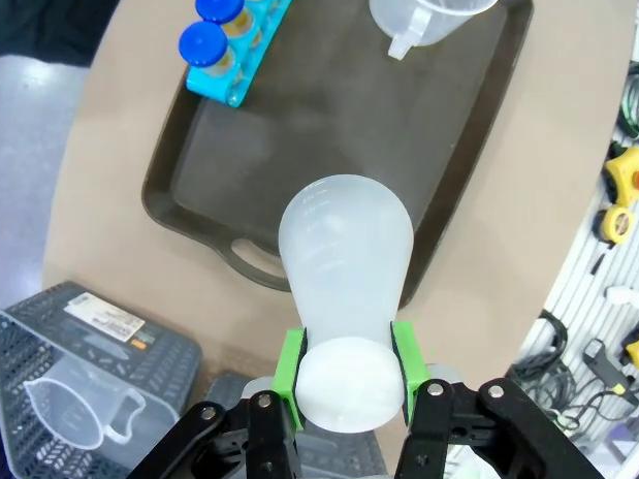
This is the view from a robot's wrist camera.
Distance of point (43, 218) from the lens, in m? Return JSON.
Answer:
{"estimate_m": 1.279}
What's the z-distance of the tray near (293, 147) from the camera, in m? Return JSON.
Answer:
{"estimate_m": 0.354}
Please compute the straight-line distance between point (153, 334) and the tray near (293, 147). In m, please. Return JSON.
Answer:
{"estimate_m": 0.248}
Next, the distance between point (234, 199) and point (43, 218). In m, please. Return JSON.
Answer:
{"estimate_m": 1.413}
